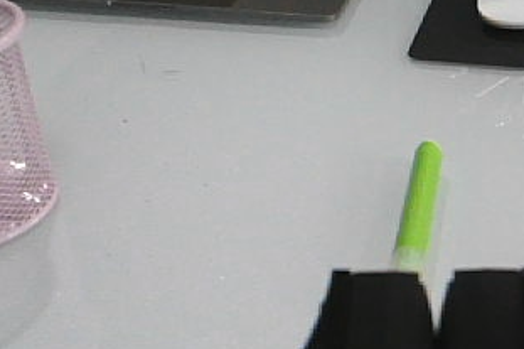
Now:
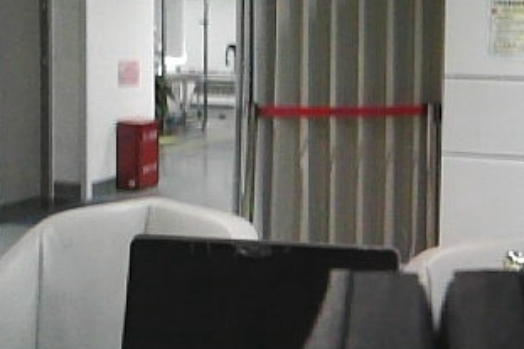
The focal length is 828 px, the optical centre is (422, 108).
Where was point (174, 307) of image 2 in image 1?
out of view
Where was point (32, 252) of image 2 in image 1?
out of view
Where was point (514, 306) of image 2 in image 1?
on the gripper
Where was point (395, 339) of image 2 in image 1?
on the gripper
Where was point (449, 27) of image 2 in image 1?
out of view
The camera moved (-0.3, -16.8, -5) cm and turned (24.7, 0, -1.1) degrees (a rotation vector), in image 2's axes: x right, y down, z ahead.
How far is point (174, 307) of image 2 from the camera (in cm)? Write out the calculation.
Match in image 1: out of view, so can't triangulate
Depth by eye ≈ 89.8 cm
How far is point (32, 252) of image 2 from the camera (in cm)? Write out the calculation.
Match in image 1: out of view, so can't triangulate
Depth by eye ≈ 128.5 cm
